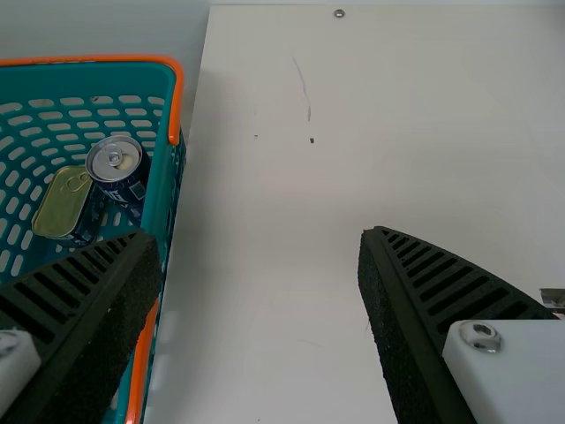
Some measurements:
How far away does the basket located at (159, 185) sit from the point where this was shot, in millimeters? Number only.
263
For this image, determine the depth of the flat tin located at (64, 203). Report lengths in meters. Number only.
0.432
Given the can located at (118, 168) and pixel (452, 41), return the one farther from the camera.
pixel (452, 41)
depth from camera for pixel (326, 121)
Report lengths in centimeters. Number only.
36.8
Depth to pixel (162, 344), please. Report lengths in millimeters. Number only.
270
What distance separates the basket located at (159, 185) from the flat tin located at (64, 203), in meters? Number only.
0.248
